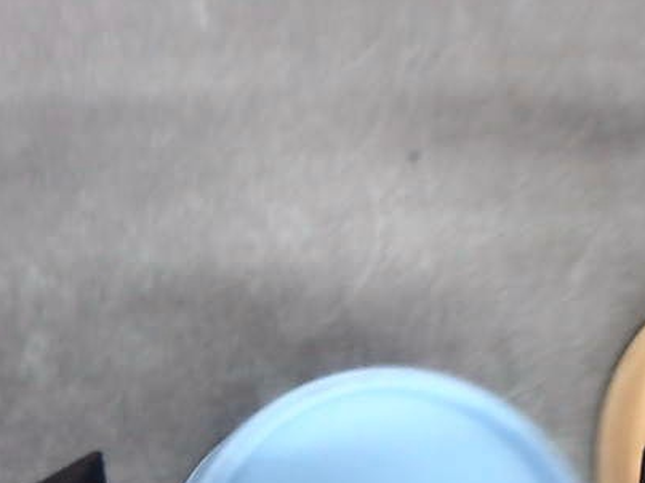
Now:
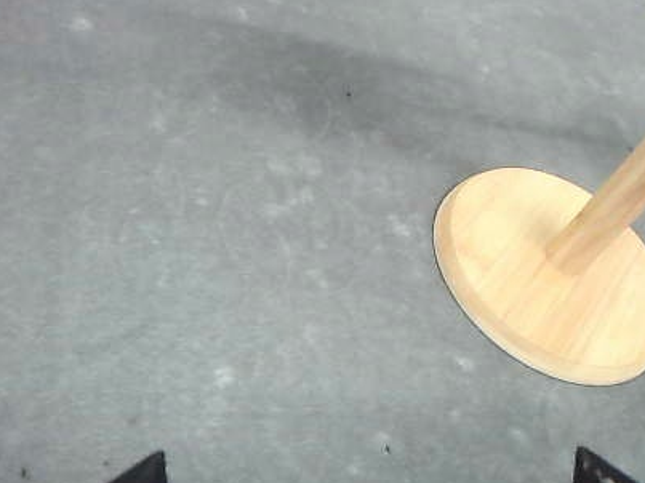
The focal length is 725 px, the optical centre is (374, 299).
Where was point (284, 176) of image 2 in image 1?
hidden
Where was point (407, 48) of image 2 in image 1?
out of view
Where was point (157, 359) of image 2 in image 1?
out of view
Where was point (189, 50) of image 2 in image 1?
[96, 138]
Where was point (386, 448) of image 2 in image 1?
out of view
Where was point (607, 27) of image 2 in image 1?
out of view
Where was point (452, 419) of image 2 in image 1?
out of view
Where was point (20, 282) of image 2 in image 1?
out of view
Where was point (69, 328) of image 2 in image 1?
out of view
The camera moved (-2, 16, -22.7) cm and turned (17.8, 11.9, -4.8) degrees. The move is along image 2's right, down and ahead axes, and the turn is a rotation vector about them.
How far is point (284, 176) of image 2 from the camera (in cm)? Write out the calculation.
In image 1: hidden, so can't triangulate
Estimated depth ≈ 40.7 cm
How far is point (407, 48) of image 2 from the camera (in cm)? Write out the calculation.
In image 1: out of view, so can't triangulate
Estimated depth ≈ 52.6 cm
